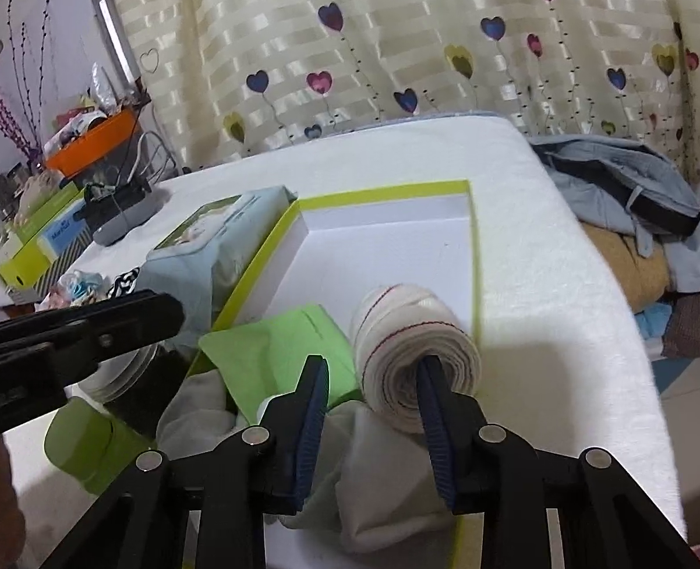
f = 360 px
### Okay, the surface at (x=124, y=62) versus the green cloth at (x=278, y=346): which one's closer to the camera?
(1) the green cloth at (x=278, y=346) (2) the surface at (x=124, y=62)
1

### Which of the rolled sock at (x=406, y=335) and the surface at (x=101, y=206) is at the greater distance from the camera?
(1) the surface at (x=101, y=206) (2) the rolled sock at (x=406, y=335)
1

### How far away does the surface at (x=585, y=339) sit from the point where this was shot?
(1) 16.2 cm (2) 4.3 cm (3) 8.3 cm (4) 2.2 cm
1

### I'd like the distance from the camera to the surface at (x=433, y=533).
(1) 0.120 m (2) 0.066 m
1

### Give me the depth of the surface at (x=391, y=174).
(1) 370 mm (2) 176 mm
1

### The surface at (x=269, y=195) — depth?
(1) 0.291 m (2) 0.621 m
1

